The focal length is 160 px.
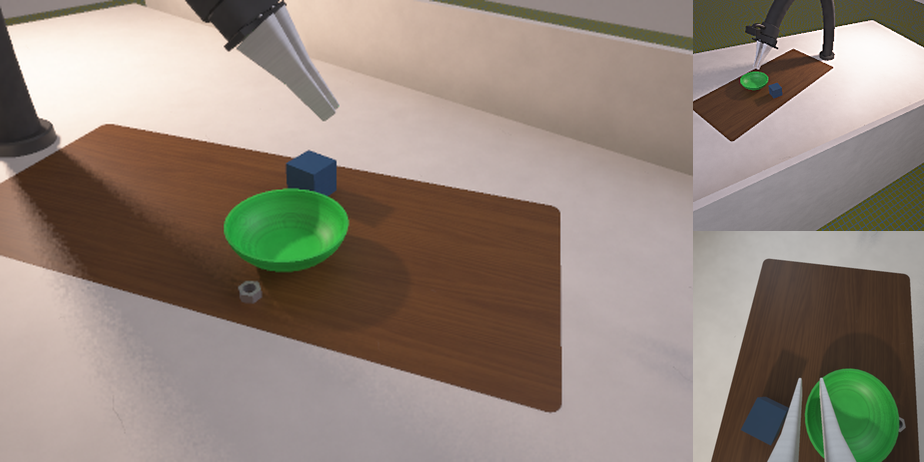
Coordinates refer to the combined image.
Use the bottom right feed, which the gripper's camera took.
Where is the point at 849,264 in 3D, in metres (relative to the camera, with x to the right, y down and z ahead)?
(0.084, -0.167, 0.328)

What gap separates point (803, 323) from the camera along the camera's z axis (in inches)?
11.48

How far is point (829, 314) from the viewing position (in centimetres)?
29.7

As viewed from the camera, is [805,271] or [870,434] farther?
[805,271]

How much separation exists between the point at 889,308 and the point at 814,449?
0.272 meters

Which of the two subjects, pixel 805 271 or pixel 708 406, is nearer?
pixel 708 406

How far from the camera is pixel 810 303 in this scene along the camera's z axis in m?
0.303

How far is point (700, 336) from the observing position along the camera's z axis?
286mm

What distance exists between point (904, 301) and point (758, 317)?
0.277 m

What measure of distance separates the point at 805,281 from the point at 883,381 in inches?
9.14

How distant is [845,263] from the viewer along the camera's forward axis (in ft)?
1.077

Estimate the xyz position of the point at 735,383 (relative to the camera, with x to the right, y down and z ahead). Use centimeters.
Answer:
(-11.8, 5.9, 26.3)

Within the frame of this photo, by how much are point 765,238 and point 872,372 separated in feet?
1.145

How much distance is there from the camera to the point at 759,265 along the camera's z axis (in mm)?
328

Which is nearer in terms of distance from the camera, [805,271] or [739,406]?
[739,406]

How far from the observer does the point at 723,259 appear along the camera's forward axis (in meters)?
0.333

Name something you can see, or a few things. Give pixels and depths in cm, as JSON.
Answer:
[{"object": "cube", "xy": [765, 419], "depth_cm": 20.7}, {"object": "bowl", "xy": [856, 414], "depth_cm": 24.5}]

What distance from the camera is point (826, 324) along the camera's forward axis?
291 millimetres
